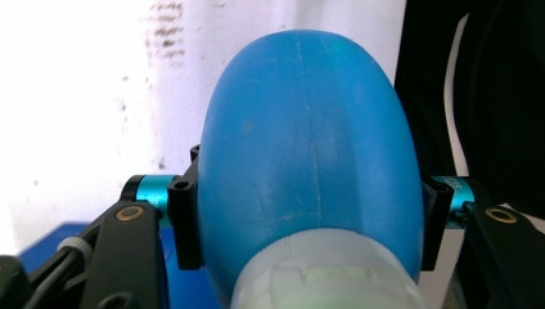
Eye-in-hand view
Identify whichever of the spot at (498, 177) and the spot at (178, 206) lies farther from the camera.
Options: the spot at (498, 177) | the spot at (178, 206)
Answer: the spot at (498, 177)
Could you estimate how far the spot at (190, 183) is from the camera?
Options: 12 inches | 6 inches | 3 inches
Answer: 3 inches
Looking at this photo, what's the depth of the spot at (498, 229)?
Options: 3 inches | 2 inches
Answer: 3 inches
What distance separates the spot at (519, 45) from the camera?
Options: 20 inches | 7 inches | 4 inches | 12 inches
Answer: 12 inches
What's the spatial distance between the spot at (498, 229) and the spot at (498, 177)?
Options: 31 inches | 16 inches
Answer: 16 inches
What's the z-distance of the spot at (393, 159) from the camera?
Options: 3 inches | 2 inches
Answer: 3 inches
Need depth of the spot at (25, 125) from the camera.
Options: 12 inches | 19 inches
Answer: 12 inches
